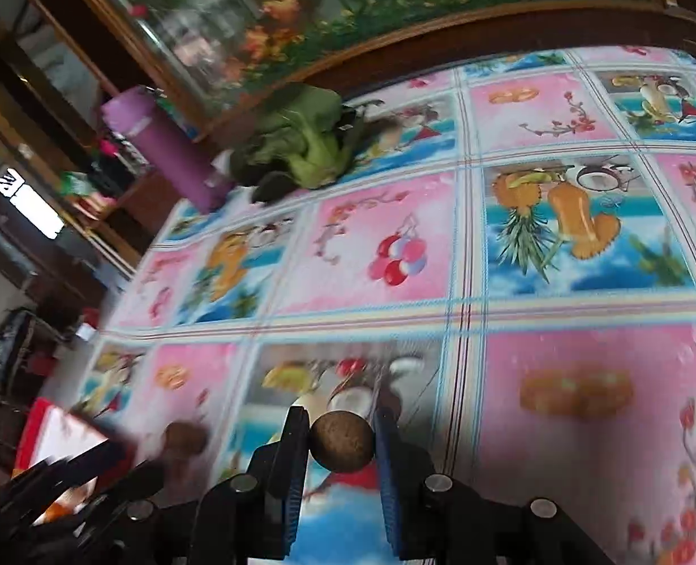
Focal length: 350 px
larger camera distance point (617, 393) or point (238, 292) = point (238, 292)
larger camera distance point (95, 242) or point (70, 318) = point (70, 318)
larger camera distance point (258, 294) or point (76, 352) = point (76, 352)
sensor-to-point (474, 149) distance = 263 millimeters
distance between point (95, 242) and point (238, 292) = 2046 millimeters
